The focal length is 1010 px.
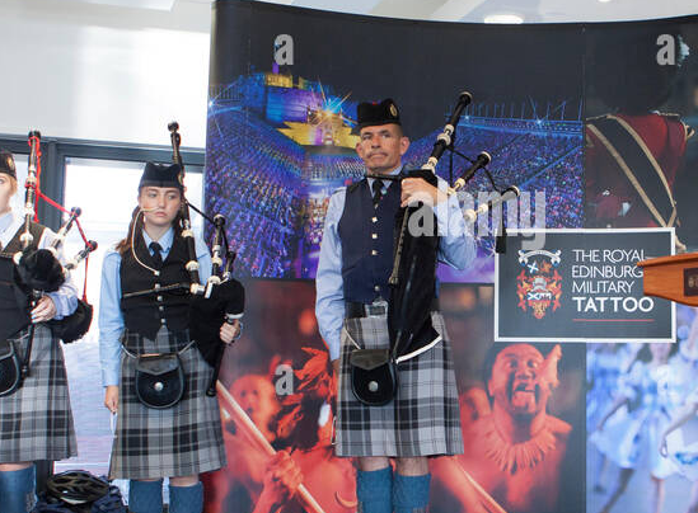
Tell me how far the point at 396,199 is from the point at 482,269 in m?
0.74

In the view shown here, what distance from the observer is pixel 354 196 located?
3.78 metres

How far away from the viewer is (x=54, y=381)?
13.3 ft

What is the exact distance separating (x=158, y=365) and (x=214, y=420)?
324 mm

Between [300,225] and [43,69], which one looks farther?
[43,69]

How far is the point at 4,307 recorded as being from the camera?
3.96 meters

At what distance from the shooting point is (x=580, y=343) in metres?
4.27

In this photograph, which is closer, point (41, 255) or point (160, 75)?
point (41, 255)

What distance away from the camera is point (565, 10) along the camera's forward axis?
5309mm

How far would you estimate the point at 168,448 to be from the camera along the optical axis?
3.73 meters

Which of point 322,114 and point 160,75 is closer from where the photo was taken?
point 322,114

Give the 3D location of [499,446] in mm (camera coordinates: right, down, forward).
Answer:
(643, 811, 4259)

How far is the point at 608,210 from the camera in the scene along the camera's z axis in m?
4.30

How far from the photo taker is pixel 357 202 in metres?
3.75

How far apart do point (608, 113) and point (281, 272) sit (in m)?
1.57

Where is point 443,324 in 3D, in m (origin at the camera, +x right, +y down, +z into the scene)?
(0.35, 0.25, 3.74)

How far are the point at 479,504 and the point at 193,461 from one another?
4.11 feet

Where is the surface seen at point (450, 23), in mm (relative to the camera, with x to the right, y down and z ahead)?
(445, -1006, 4366)

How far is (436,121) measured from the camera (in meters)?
4.38

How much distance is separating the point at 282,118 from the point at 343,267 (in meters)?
0.84

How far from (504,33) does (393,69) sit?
1.70ft
